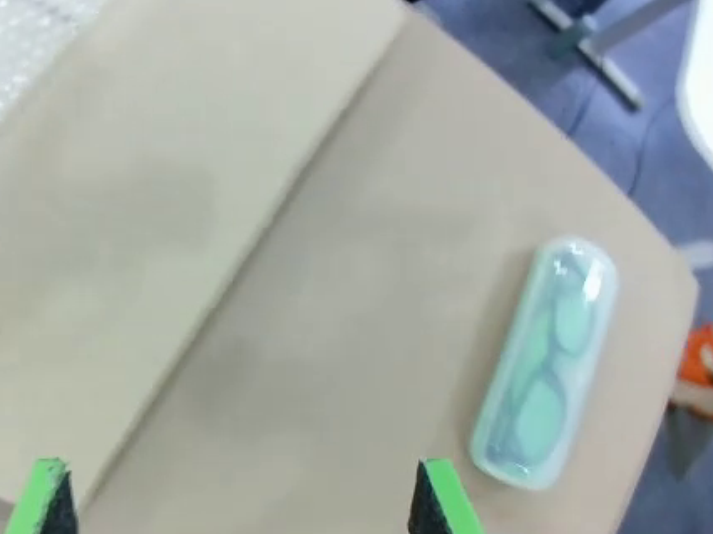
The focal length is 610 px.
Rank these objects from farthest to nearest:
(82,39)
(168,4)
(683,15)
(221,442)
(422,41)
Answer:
(683,15) → (422,41) → (221,442) → (168,4) → (82,39)

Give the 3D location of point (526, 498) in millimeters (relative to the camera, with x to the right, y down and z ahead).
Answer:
(113, 147, 364)

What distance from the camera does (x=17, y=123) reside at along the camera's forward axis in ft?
0.622

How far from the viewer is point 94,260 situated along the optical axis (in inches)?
8.87

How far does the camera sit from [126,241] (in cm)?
23.5

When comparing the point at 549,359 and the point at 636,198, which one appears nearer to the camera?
the point at 549,359

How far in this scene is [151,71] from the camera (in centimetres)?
22.7

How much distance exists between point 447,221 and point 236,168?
0.150 metres

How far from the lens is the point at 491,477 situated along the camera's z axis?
356mm

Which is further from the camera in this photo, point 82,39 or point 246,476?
point 246,476

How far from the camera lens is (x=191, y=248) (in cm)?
26.2

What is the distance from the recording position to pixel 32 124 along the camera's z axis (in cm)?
19.4

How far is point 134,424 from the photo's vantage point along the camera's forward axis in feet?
0.840

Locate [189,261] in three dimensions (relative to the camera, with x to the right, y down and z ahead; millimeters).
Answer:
(-74, -3, 263)

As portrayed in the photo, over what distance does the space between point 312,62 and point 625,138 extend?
1716 mm

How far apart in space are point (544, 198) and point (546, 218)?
14 mm

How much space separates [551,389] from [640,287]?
0.474 feet

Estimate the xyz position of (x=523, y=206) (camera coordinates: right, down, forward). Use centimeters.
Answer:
(11.2, -4.1, 39.8)

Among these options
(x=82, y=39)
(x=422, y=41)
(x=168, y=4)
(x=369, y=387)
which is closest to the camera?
(x=82, y=39)

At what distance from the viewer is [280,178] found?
297 millimetres

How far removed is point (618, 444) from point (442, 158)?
24.0 centimetres

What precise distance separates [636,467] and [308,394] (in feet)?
0.880

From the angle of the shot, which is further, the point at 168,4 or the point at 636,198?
the point at 636,198
